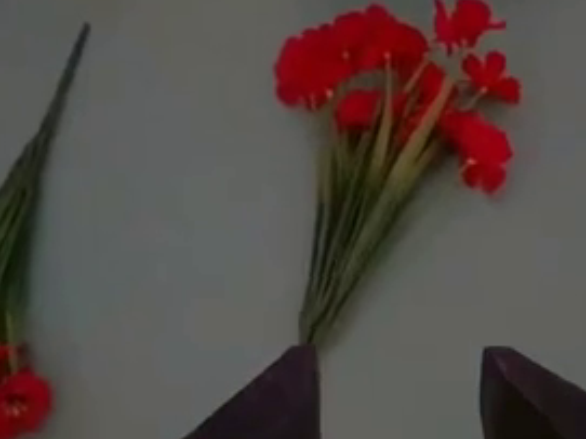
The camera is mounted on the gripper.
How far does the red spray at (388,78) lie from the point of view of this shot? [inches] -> 14.1 in
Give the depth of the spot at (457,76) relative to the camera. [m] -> 0.377 m
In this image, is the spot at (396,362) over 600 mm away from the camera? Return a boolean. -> false
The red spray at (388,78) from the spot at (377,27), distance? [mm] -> 37 mm
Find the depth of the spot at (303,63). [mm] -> 385 mm
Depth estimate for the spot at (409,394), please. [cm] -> 30.2 cm
